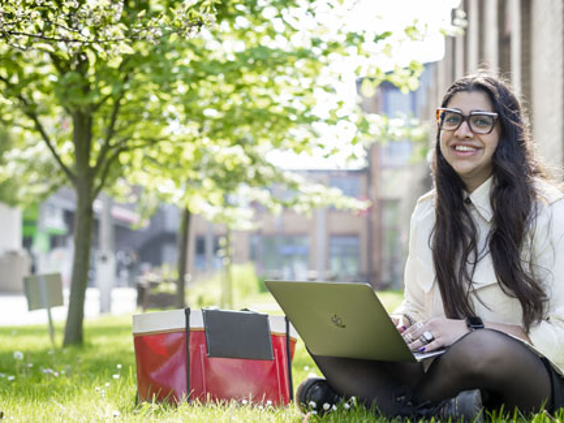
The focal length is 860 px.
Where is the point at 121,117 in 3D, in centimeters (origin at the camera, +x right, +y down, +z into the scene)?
(-147, -86, 794)

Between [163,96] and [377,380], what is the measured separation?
12.9 feet

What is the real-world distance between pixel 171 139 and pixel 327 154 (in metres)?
1.49

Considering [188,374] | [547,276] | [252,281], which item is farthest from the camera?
[252,281]

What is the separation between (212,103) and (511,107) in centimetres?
409

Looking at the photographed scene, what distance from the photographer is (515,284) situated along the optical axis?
3228 millimetres

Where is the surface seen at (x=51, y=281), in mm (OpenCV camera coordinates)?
(-1848, 564, 6957)

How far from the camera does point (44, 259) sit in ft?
119

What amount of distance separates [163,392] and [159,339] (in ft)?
0.78

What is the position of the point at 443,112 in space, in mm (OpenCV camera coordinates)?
(672, -412, 3533)

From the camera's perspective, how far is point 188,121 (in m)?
7.56

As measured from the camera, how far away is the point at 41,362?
6.35m

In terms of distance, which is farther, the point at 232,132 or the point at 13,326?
the point at 13,326

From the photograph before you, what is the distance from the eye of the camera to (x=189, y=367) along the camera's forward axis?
387 centimetres

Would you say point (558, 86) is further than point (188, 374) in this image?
Yes

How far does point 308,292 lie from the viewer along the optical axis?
3.20 metres

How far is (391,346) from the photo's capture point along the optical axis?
3.18m

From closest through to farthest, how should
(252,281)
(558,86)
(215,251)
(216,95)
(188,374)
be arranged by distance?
(188,374) → (216,95) → (558,86) → (252,281) → (215,251)

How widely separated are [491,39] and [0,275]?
22.6 m

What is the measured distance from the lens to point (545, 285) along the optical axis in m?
3.24

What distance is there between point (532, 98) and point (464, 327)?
9.78 meters

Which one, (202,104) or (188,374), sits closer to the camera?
(188,374)

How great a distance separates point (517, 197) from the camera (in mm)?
3322
